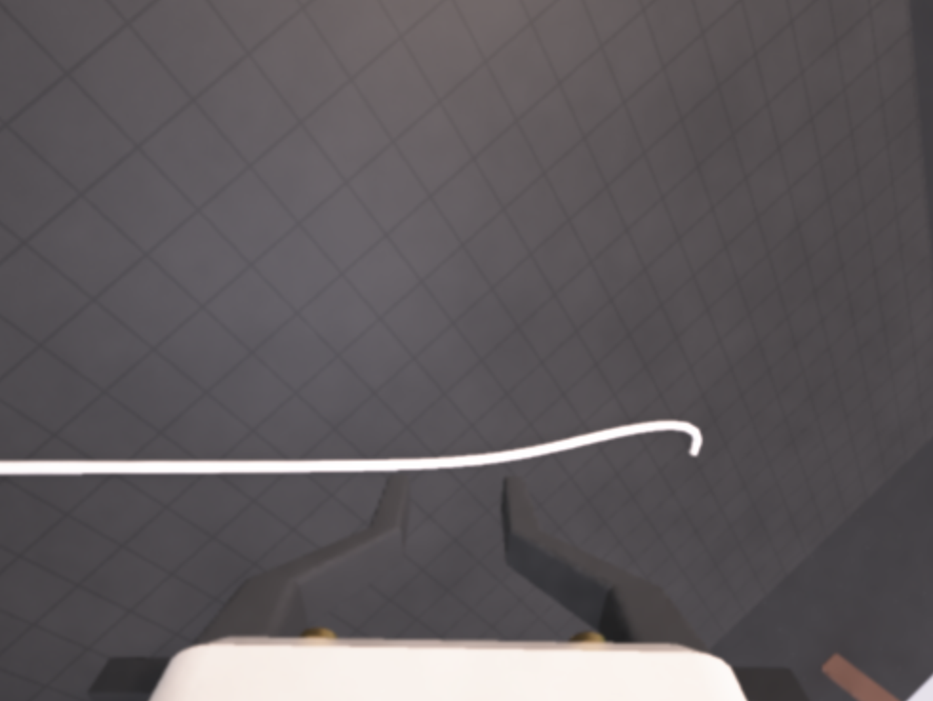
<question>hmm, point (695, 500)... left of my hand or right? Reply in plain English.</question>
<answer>right</answer>
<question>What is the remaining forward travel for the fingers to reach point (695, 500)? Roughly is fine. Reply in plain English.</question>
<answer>Still 159 millimeters.</answer>
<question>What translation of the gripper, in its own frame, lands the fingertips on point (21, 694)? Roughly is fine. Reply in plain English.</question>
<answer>Point (21, 694) is 178 millimeters left, 127 millimeters down and 27 millimeters forward.</answer>
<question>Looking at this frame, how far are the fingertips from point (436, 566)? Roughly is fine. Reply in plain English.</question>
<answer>158 millimeters away.</answer>
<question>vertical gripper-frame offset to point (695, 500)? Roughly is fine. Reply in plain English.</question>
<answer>Point (695, 500) is 135 millimeters down.</answer>
